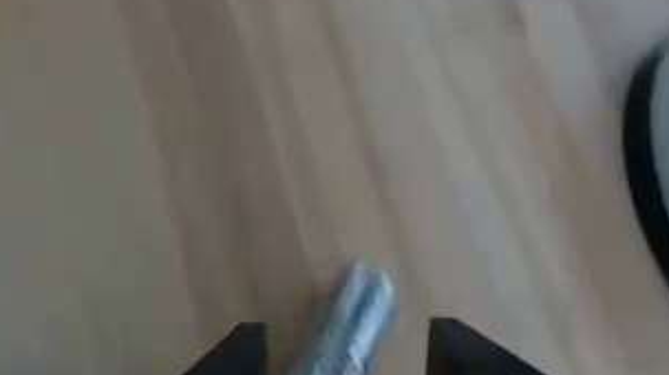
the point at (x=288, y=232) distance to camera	0.150 metres.
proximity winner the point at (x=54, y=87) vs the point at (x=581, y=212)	The point at (x=54, y=87).
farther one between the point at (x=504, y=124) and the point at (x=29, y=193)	The point at (x=504, y=124).
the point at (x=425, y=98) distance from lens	0.184 metres.
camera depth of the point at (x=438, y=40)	0.194 metres.
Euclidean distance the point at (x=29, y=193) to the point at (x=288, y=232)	0.052 metres.
